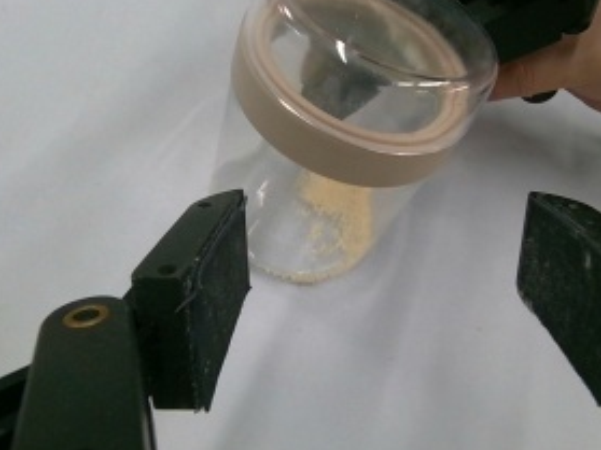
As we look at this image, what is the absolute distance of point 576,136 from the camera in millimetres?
315

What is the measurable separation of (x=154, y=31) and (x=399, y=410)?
0.757 ft

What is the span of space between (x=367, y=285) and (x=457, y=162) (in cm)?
10.7

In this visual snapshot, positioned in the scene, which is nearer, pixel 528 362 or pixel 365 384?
pixel 365 384

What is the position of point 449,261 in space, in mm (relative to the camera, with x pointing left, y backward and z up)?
(-76, -234, -19)

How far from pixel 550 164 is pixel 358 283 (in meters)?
0.171

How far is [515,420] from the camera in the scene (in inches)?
7.81

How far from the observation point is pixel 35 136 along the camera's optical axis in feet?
0.692

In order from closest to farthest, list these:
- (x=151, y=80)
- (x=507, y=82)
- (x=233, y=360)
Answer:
(x=233, y=360) → (x=507, y=82) → (x=151, y=80)

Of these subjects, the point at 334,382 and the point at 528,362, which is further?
the point at 528,362

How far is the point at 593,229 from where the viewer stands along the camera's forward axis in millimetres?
83

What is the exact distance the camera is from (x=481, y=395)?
7.91 inches

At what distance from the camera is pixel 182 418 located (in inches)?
6.64

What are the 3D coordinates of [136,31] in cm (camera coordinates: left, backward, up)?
(8.8, -25.9, 10.5)

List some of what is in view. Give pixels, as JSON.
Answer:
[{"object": "tan lid", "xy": [356, 78]}]

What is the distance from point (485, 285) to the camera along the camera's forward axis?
23.2cm

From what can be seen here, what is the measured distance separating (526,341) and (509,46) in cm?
13.8

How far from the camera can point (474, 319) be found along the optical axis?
0.722 ft
